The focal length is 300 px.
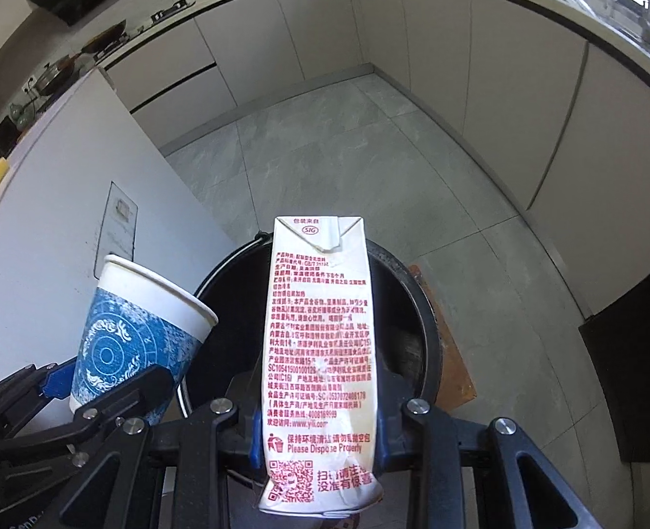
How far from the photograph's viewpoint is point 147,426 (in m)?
0.061

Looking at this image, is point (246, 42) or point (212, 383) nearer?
point (212, 383)

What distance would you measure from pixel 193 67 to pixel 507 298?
1816 mm

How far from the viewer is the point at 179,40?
1.070 metres

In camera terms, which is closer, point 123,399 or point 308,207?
point 123,399

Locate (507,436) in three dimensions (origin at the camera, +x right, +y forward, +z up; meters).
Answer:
(0.049, 0.058, -0.045)

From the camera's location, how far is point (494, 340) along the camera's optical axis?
2.622ft

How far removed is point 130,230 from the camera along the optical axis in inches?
15.50

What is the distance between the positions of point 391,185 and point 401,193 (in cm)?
5.7

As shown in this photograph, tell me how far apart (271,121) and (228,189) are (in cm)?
52.6

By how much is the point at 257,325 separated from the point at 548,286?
99.1cm

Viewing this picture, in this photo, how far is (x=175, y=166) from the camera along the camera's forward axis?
1.567 m

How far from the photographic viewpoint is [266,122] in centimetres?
155.3

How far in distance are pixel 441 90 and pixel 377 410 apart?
4.410 ft

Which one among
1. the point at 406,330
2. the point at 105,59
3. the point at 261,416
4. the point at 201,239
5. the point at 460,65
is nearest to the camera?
the point at 261,416

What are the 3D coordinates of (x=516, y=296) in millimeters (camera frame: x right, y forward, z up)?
(644, 843, -102)

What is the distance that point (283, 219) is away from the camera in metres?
0.116

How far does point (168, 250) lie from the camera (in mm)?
502

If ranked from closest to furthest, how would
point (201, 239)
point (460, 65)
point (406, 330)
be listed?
point (406, 330) < point (201, 239) < point (460, 65)

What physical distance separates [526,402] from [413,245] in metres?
0.659

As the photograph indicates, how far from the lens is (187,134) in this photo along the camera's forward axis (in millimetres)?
1599

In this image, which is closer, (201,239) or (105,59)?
(201,239)

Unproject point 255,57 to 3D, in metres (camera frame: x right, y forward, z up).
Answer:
(-0.374, 1.333, 1.161)
